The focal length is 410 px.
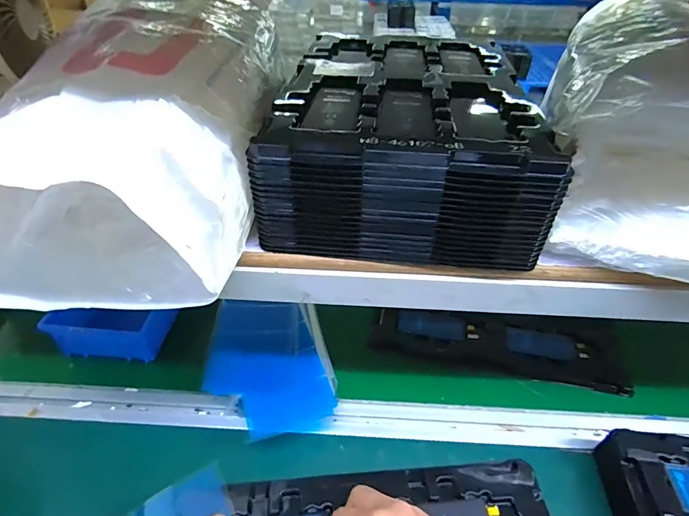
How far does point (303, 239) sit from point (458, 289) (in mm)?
142

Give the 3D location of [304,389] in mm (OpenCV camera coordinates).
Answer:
(-45, 148, 469)

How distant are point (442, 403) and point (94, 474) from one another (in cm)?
39.5

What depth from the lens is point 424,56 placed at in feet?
1.52

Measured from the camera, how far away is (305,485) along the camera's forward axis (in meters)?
0.40

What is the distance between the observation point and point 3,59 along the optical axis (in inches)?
15.93

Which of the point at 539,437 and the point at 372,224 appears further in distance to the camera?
the point at 539,437

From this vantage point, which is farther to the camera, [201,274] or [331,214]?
[331,214]

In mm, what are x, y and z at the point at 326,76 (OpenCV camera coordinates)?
(-18, -179, 407)

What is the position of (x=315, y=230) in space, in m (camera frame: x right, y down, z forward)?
(-0.024, -0.023, 0.345)

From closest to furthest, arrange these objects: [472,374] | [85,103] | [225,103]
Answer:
1. [85,103]
2. [225,103]
3. [472,374]

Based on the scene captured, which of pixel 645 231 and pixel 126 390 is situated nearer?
pixel 645 231

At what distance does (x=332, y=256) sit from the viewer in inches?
14.04

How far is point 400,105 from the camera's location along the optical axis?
1.183ft

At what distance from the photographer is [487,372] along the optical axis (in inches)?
20.81

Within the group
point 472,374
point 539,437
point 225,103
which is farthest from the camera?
point 472,374

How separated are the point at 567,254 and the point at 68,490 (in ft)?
1.75

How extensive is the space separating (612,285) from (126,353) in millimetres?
534

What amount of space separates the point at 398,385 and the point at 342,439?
10.3 cm

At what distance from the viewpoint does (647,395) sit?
1.688ft

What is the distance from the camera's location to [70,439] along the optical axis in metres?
0.45

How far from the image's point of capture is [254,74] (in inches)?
14.33

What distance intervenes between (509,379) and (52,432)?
20.82 inches
